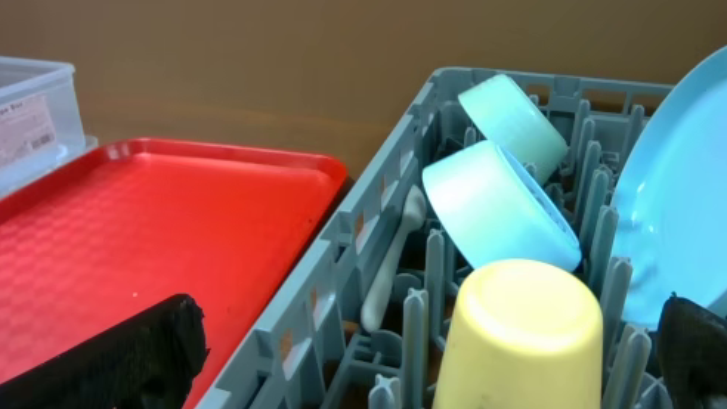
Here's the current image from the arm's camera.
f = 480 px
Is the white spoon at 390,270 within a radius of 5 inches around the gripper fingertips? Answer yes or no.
no
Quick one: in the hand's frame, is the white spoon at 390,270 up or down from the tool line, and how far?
down 6.0 inches
